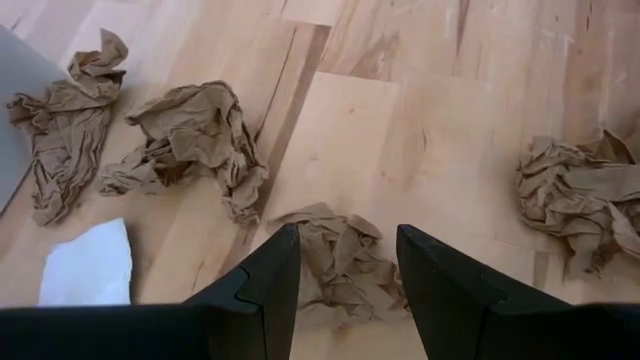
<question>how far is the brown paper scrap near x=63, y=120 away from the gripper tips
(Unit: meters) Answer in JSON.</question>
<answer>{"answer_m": 0.169}</answer>
